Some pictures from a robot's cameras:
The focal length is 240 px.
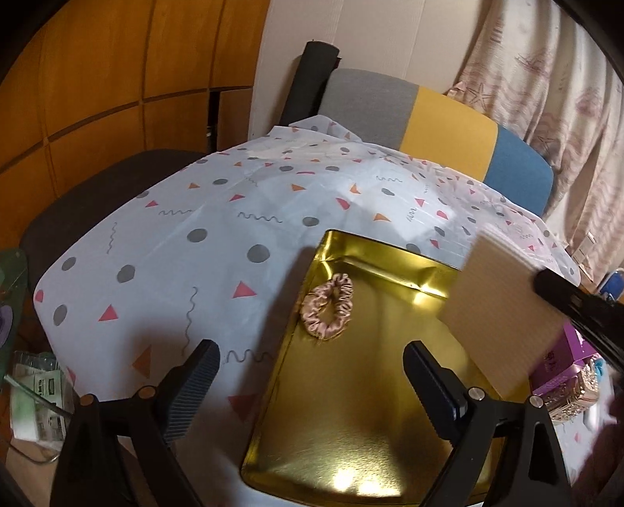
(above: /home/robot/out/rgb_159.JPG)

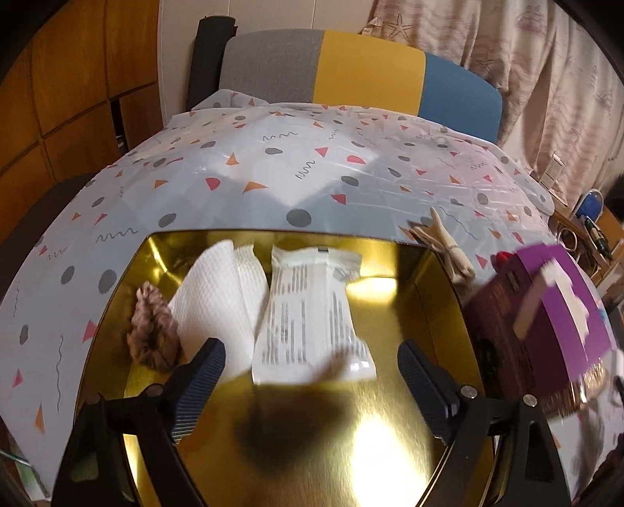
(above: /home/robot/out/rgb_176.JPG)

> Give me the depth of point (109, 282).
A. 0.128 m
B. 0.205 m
B. 0.205 m
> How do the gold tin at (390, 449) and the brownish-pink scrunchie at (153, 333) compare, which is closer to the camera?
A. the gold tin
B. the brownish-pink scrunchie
A. the gold tin
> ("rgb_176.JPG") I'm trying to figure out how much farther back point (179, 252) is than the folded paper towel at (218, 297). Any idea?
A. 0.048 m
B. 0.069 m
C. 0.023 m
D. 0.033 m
A. 0.048 m
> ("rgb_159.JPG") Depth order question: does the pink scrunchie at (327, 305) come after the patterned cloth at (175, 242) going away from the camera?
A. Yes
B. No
B. No
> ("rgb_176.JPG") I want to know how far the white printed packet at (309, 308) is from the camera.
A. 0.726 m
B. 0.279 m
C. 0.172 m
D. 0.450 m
C. 0.172 m
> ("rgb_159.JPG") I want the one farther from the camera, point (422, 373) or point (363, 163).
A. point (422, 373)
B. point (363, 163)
B. point (363, 163)
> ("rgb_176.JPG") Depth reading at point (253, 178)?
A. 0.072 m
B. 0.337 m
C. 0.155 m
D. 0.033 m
B. 0.337 m
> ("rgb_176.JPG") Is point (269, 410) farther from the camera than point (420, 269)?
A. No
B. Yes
A. No
